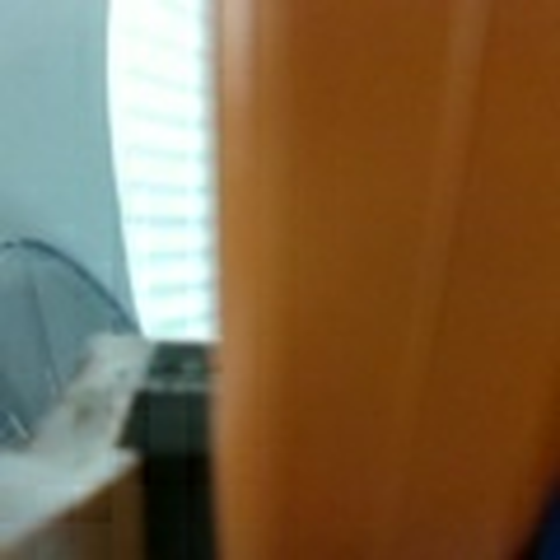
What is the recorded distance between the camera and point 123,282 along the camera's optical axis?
234 mm

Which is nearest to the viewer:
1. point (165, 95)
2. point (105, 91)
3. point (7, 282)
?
point (165, 95)

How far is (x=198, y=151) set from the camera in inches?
6.60

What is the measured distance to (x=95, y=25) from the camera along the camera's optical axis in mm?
218

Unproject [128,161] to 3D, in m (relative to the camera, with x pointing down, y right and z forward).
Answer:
(-0.035, -0.043, 0.177)

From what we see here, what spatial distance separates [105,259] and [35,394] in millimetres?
91

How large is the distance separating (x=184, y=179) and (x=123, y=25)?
37mm

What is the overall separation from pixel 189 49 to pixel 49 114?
11.2 centimetres

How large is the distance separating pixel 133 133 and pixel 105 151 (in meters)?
0.06

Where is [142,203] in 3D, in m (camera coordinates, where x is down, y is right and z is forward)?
(-0.025, -0.040, 0.178)

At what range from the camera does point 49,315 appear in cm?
28.4

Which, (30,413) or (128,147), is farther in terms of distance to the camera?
(30,413)

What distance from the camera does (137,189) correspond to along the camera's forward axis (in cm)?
17.8

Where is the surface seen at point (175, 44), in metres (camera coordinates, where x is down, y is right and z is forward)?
(-0.058, -0.029, 0.160)

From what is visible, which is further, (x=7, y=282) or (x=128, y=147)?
(x=7, y=282)

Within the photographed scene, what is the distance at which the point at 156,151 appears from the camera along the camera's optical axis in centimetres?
17.2

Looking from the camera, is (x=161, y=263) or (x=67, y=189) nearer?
(x=161, y=263)

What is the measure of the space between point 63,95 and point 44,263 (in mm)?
66

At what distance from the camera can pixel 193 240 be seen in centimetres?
17.5

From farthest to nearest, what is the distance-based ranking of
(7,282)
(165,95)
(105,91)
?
1. (7,282)
2. (105,91)
3. (165,95)

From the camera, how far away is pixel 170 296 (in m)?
0.18

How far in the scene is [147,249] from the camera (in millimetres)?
181
